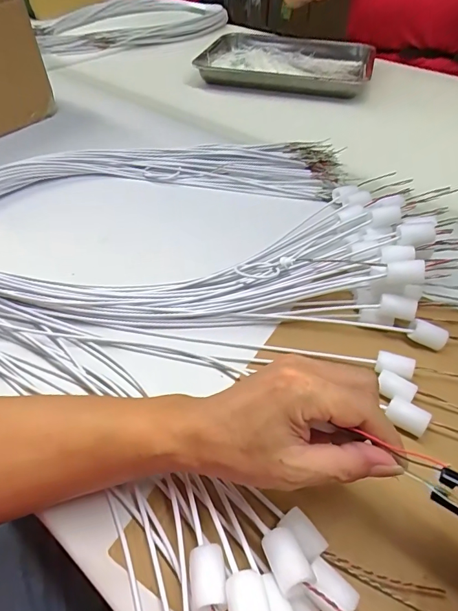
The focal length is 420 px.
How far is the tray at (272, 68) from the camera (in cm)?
101.4
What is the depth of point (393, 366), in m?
0.384
